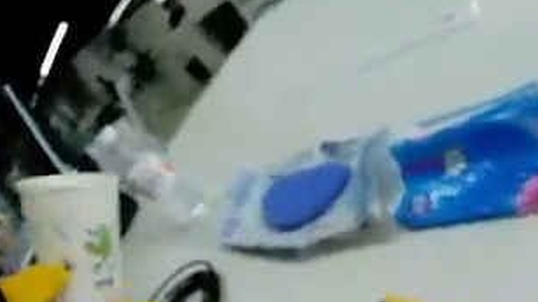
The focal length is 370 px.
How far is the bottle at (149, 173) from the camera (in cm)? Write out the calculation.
Actual span ≈ 7.2 cm
Endpoints: (131, 194), (166, 156)
Span in pixels = √((166 − 131)² + (194 − 156)²) = 52 px
Depth = focal length × actual span / span in pixels = 370 × 7.2 / 52 = 51.2 cm
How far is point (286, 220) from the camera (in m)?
0.347
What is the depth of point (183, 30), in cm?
430.6
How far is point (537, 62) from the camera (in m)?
0.255
